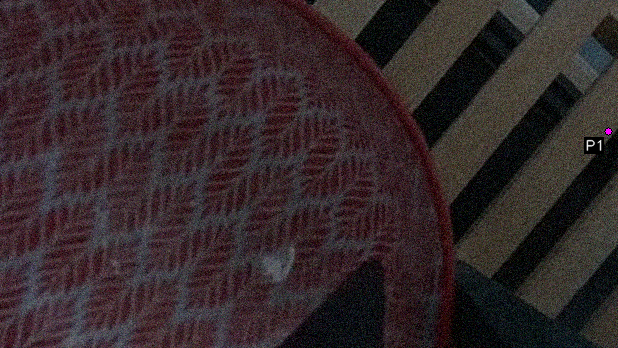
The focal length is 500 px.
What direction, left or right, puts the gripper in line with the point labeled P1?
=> right
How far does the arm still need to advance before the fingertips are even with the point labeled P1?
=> 0.060 m
